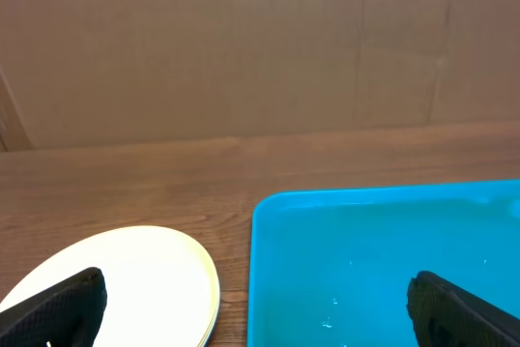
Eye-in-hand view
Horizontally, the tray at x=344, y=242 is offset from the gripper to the right.
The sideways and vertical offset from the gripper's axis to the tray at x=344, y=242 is 9.4 centimeters right and 14.5 centimeters down.
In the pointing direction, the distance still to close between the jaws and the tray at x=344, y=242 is 20.4 centimeters.
